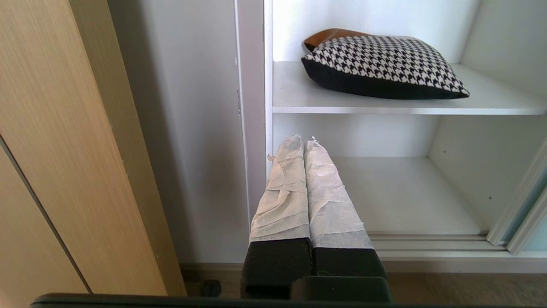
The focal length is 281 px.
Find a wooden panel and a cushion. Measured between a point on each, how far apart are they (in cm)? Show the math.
Wooden panel: pixel (64, 150), depth: about 30.0 cm
Cushion: pixel (384, 64), depth: about 70.7 cm
Difference across the image: about 55.9 cm
Depth difference = 70.7 - 30.0 = 40.7 cm
Straight-line distance = sqrt(difference across the image^2 + depth difference^2) = sqrt(55.9^2 + 40.7^2) = 69.1 cm
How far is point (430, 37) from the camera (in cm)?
104.6
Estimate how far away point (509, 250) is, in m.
0.866
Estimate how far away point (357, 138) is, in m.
1.247
